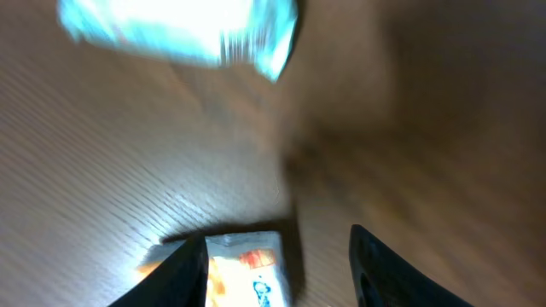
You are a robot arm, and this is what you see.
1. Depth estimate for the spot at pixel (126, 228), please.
around 16.3 cm
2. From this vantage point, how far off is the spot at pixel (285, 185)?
around 16.1 cm
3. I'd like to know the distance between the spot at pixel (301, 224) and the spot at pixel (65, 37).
around 17.6 cm
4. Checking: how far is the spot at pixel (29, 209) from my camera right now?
around 16.4 cm
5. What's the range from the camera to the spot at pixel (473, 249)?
around 15.9 cm
